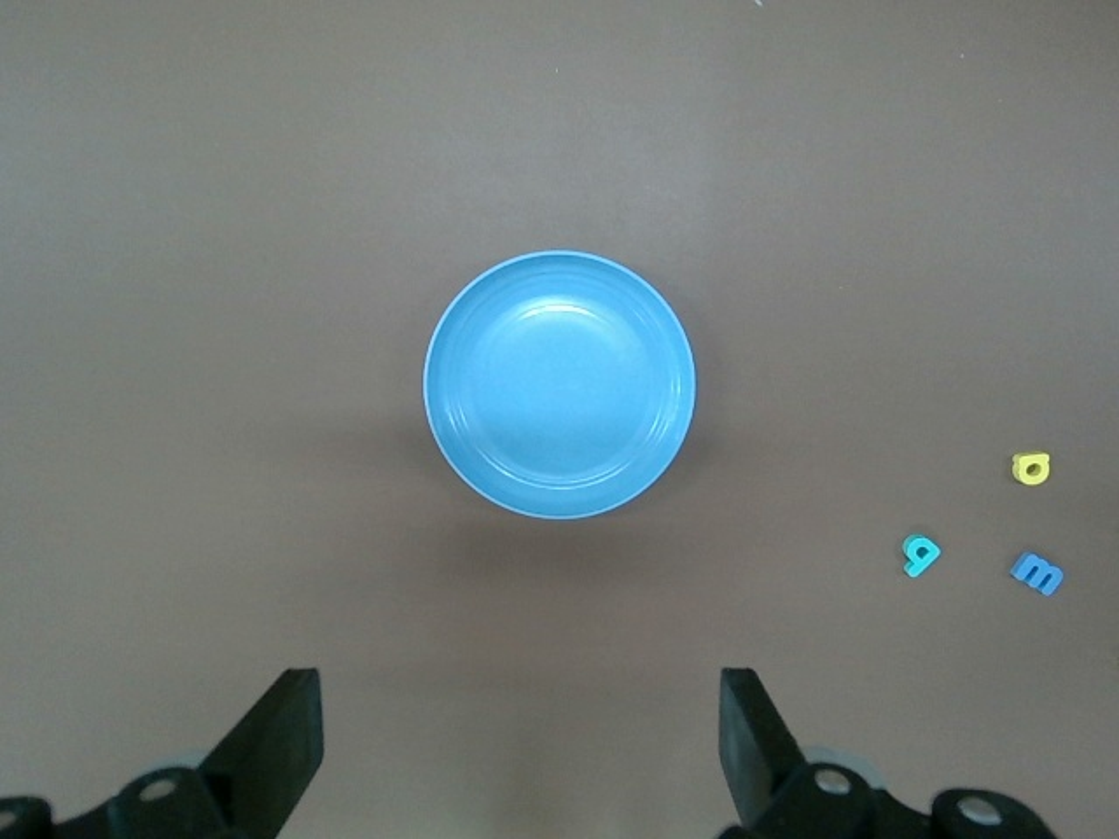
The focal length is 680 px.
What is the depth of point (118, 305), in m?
0.509
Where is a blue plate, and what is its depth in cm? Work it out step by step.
Location: (560, 387)
Opposite edges: (464, 480), (655, 289)
Size in the image = sqrt((655 - 464)**2 + (480 - 289)**2) = 270 px
Physical size ~ 19.7 cm
Depth = focal length * physical size / size in the image = 680 * 19.7 / 270 = 49.6 cm
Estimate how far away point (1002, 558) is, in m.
0.544
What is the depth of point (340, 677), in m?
0.563
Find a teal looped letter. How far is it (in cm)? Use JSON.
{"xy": [922, 553], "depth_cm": 54.2}
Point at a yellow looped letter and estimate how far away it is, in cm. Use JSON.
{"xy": [1030, 465], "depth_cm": 52.8}
